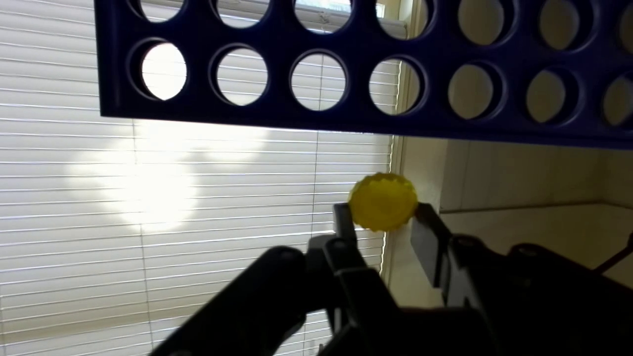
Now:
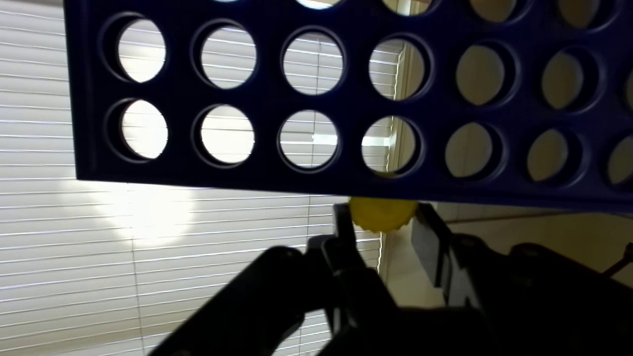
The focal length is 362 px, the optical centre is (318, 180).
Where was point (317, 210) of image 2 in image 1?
[321, 197]
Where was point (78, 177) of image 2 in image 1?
[102, 114]
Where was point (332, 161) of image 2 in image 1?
[341, 101]
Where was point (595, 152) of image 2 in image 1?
[591, 89]
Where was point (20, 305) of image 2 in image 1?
[30, 287]
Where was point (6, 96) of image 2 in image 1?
[19, 81]
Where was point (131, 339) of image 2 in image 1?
[139, 323]
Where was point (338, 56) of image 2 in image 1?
hidden
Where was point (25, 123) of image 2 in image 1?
[37, 107]
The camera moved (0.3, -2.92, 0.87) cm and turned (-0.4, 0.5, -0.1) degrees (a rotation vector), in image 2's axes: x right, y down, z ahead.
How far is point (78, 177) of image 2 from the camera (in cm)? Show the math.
Same point in image 1: (102, 114)
Lens distortion: small
With the camera's turn undone = (102, 114) rotated by (0.4, -0.5, 0.1) degrees = (98, 111)
Shift in y = 111 - 177 = -66 px
Pixels from centre = 111 - 180 = -69 px
Depth = (focal length * move down - pixels from centre * move ahead) / shift = (362 * (-2.92) - (-69) * 0.87) / (-66) = (-1057.04 - (-60.03)) / (-66) = -997.01 / (-66) = 15.1 cm
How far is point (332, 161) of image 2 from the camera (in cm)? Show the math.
Same point in image 1: (341, 101)
Lens distortion: small
With the camera's turn undone = (341, 101) rotated by (0.4, -0.5, 0.1) degrees = (338, 98)
Shift in y = 98 - 161 = -63 px
Pixels from centre = 98 - 180 = -82 px
Depth = (focal length * move down - pixels from centre * move ahead) / shift = (362 * (-2.92) - (-82) * 0.87) / (-63) = (-1057.04 - (-71.34)) / (-63) = -985.7 / (-63) = 15.6 cm
